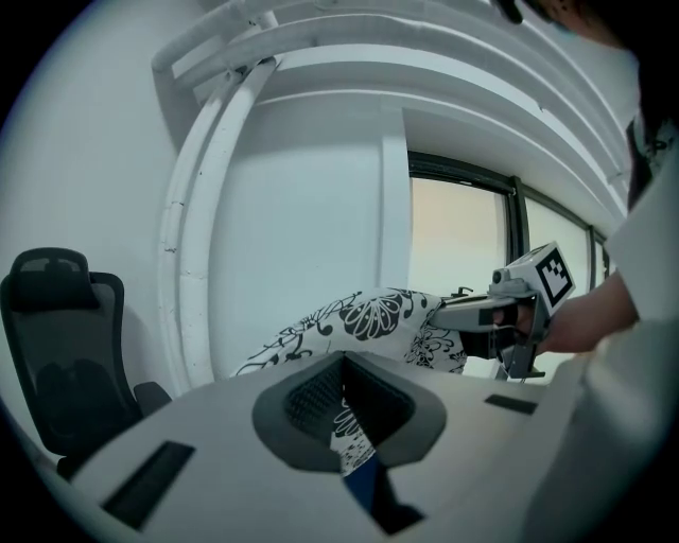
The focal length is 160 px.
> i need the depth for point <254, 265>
Point <254, 265> appears at a camera distance of 0.591 metres.
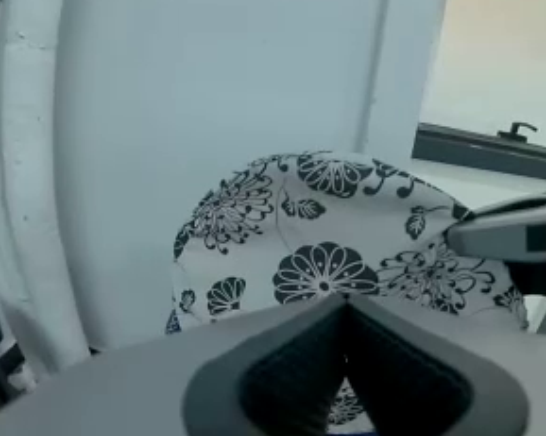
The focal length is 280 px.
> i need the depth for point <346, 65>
Point <346, 65> appears at a camera distance of 0.454 metres.
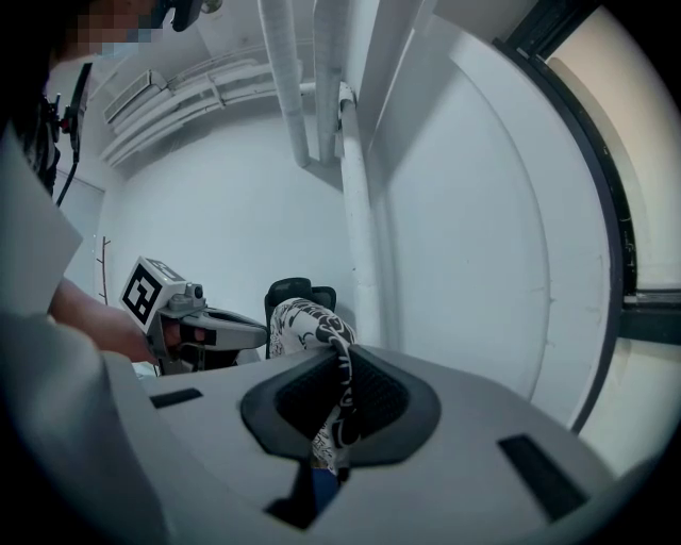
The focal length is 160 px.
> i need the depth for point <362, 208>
Point <362, 208> appears at a camera distance of 0.672 metres.
